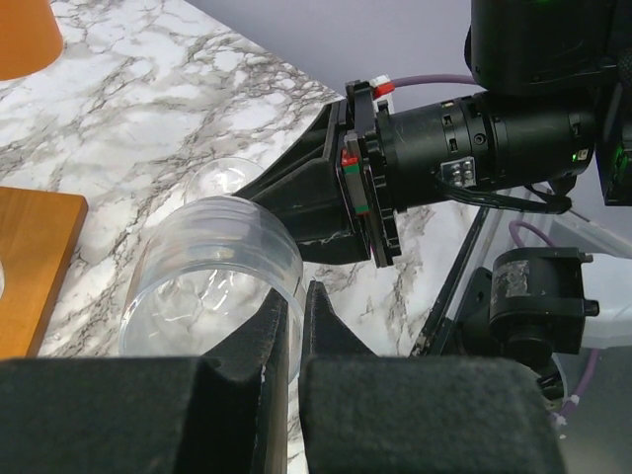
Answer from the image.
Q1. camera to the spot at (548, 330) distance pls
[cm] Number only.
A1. 30.1

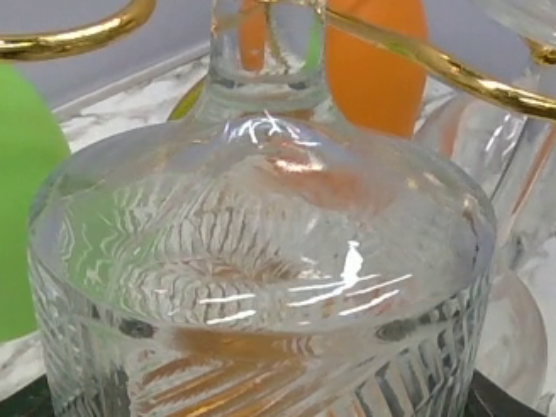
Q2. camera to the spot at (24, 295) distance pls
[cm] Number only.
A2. 24.7

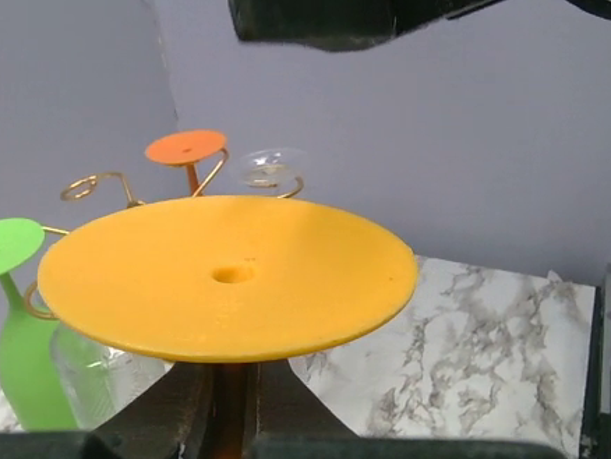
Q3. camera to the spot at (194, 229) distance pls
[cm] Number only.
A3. 12.8

